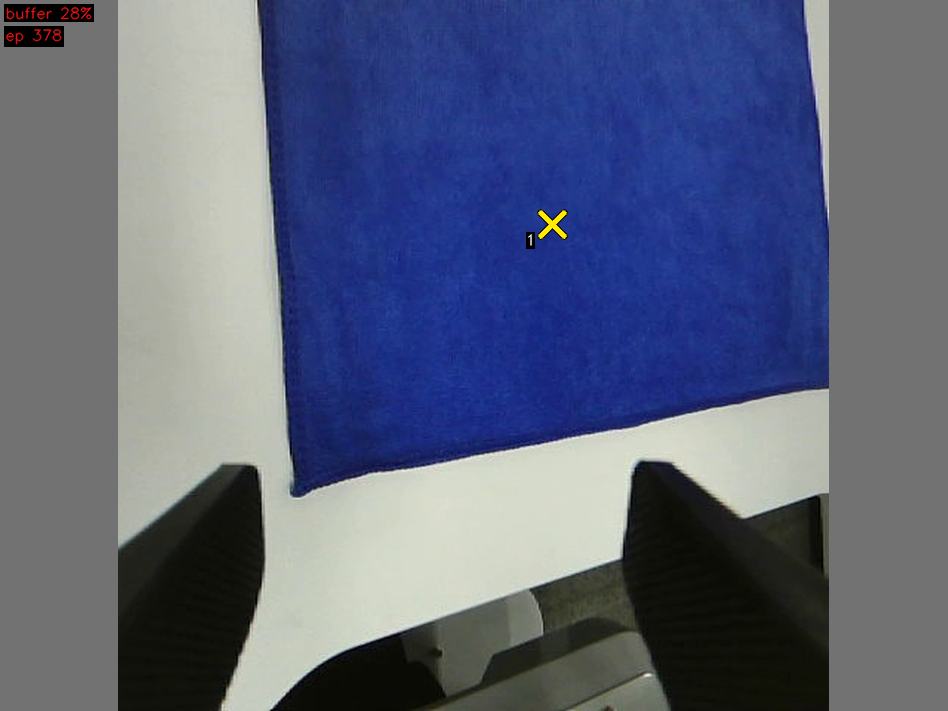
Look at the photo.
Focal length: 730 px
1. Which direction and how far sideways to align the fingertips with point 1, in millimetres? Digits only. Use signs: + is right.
+51
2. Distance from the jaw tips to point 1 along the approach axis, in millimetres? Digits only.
212
